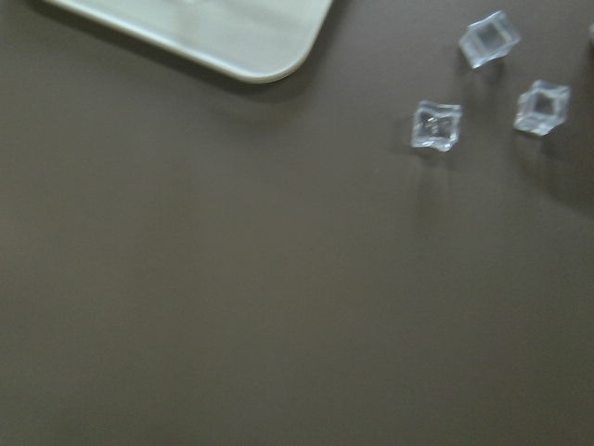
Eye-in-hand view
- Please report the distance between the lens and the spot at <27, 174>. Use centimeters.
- around 25.8 cm
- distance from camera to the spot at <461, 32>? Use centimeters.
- around 29.4 cm
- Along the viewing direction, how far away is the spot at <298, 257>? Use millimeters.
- around 259 mm
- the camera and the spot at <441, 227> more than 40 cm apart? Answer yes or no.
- no
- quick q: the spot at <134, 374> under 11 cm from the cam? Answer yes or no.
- no
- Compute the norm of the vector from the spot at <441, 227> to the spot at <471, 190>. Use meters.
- around 0.032 m
